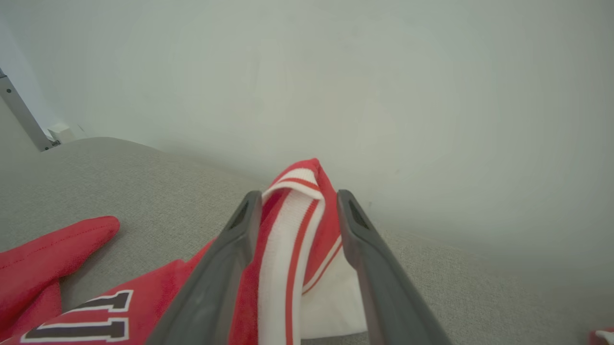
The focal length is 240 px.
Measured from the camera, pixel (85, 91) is 476 mm away.
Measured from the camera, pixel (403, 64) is 280 mm away.
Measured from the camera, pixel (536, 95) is 254 mm away.
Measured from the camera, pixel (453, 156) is 318 mm away.
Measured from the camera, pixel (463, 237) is 380 mm away.
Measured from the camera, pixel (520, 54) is 240 mm away.
